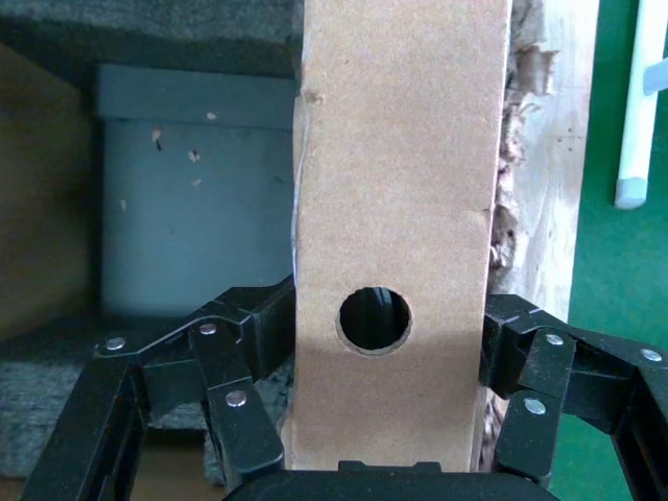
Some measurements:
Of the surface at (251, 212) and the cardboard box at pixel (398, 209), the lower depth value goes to the cardboard box at pixel (398, 209).
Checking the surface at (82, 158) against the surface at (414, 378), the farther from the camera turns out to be the surface at (82, 158).
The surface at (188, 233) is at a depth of 39.2 cm.
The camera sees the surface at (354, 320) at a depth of 12.9 cm.
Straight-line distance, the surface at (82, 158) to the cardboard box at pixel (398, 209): 38.1 cm.
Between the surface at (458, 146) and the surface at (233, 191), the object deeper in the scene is the surface at (233, 191).
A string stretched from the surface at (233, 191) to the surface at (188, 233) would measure 5.3 cm.
